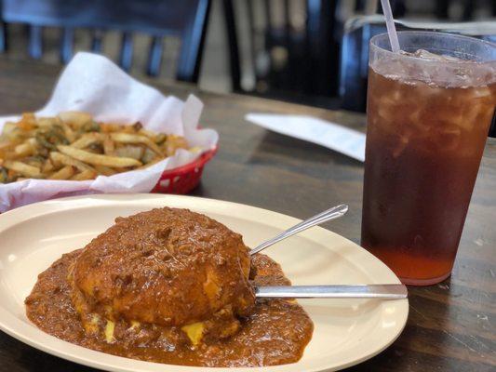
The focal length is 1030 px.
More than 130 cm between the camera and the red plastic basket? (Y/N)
N
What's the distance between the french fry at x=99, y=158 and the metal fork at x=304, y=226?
Approximately 18.8 cm
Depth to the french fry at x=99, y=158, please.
Approximately 80.5 cm
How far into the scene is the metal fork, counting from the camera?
Approximately 71.1 cm
